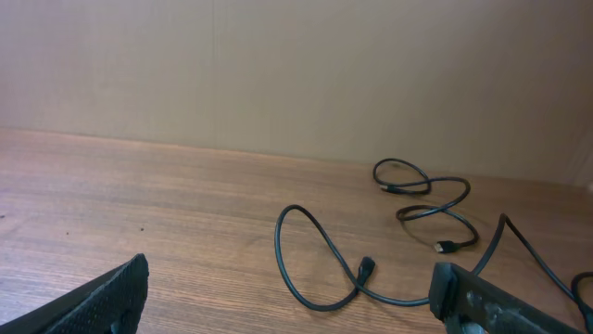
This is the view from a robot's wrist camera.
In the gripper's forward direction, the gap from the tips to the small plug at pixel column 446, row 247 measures 24.1cm.
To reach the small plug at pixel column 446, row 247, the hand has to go right.
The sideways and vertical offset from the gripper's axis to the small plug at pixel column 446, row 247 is 19.8cm right and 18.6cm down.
